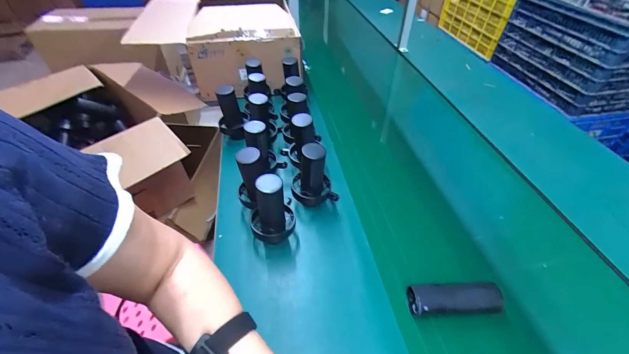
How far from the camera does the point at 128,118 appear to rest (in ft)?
3.86

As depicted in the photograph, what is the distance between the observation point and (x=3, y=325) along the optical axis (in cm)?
13.3

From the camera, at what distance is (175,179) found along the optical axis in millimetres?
1129

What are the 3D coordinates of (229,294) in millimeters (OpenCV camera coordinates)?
(-92, 127, 306)

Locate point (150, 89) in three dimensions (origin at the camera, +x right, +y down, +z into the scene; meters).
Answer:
(-0.764, -0.409, 1.318)

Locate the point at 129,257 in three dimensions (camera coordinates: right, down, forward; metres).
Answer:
(-0.168, 0.073, 0.257)

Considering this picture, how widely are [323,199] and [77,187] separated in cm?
52.5

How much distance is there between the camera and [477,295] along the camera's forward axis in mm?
527

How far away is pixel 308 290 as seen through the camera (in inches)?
22.46

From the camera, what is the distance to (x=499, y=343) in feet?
1.77

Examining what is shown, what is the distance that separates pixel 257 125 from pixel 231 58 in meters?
0.42

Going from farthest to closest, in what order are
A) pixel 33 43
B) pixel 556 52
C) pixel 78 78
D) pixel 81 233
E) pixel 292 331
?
pixel 33 43 → pixel 556 52 → pixel 78 78 → pixel 292 331 → pixel 81 233

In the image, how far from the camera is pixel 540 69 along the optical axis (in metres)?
1.58

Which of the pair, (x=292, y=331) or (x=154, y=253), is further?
(x=292, y=331)

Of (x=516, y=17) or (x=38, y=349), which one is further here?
(x=516, y=17)

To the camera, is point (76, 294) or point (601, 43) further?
point (601, 43)

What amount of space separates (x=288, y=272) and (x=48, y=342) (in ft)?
1.55

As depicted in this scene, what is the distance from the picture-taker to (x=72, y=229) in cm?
19.4

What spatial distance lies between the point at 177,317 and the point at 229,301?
52 millimetres

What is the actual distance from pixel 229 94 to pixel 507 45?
1904 mm

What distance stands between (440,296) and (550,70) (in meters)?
1.64

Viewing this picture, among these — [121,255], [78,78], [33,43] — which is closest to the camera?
[121,255]

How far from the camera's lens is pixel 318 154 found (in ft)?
2.01
